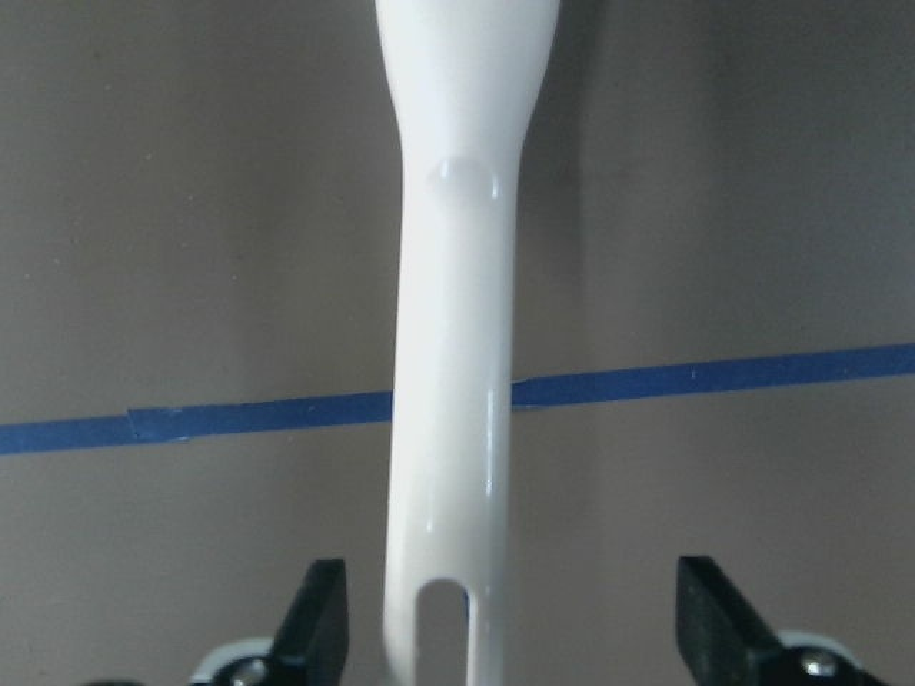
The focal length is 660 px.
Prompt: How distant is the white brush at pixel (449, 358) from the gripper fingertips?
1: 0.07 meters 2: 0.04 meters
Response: 1

